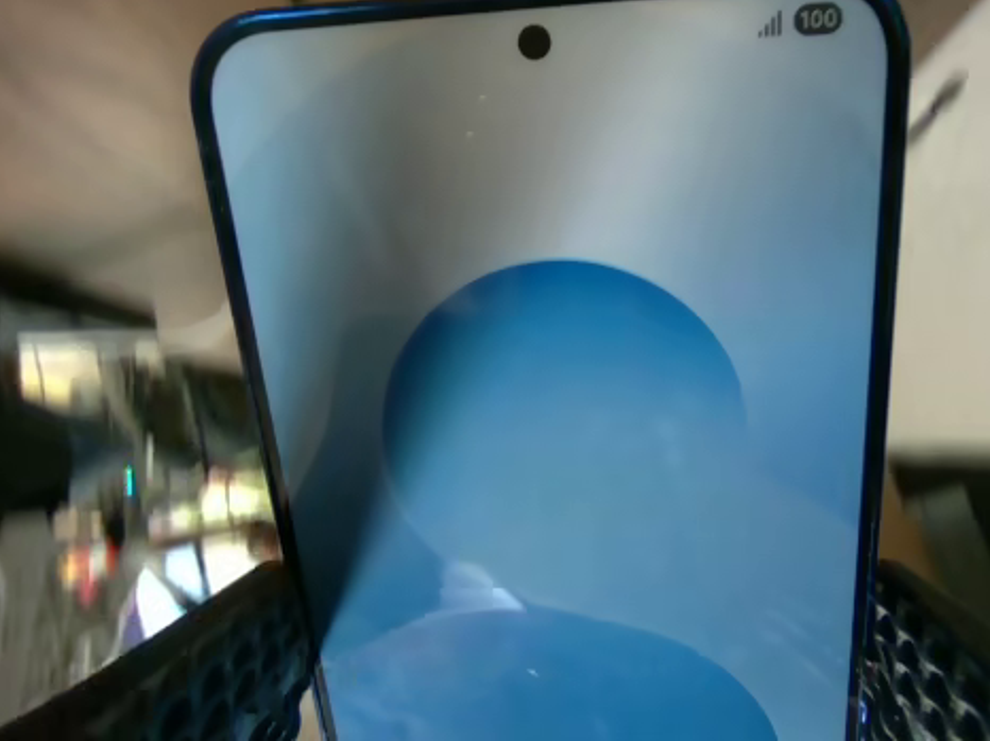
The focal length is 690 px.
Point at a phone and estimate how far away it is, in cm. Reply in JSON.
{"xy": [553, 181], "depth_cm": 7.3}
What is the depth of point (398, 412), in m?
0.08
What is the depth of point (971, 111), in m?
0.58
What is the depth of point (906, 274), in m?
0.77
